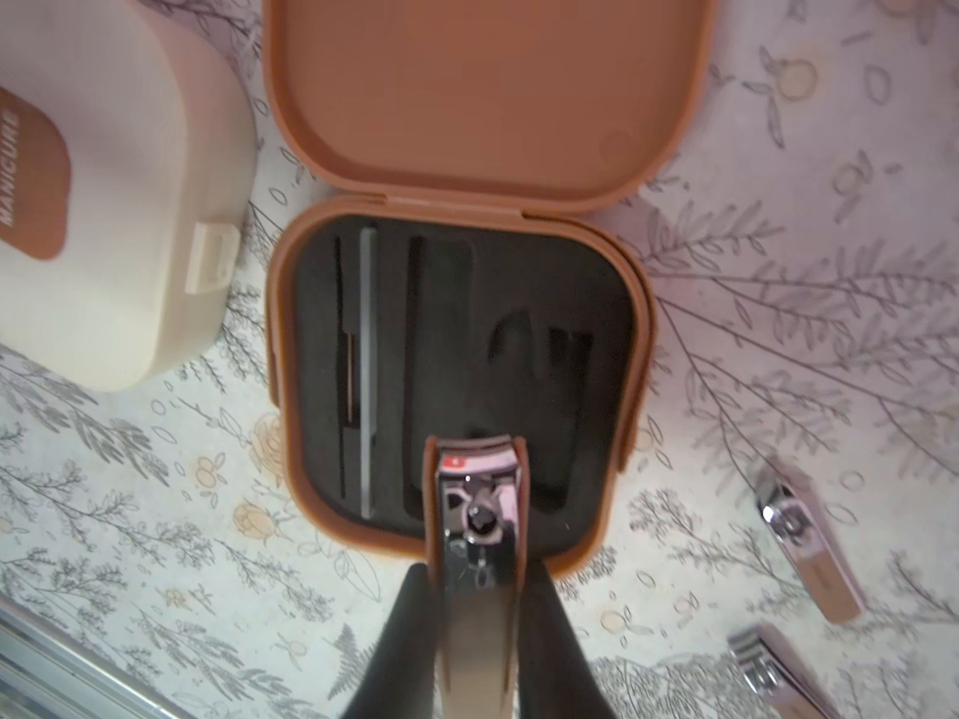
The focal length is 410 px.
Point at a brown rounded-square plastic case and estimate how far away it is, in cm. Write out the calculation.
Position in the image: (488, 117)
Edges: (267, 288), (650, 288)
Apparent span = 650 - 267 = 383 px
True span ≈ 10.7 cm
Distance from the camera = focal length × true span / apparent span = 410 × 10.7 / 383 = 11.5 cm
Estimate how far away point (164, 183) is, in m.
0.109
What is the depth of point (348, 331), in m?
0.127
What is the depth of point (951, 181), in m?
0.101
